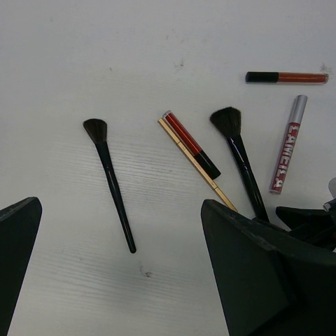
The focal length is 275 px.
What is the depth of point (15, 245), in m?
0.118
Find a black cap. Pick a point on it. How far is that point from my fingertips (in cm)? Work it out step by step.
Where the fingertips would meet: at (120, 203), depth ≈ 14.9 cm
Black cap: at (262, 77), depth ≈ 34.9 cm
Forward = object depth - fingertip depth = 34.9 - 14.9 = 20.0 cm
Right of the fingertips ≈ 17.5 cm
Down from the fingertips ≈ -13.9 cm
Distance = √(forward² + right² + down²) = √(20.0² + 17.5² + (-13.9)²) = 30.0 cm
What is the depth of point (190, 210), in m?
0.339
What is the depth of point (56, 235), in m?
0.338
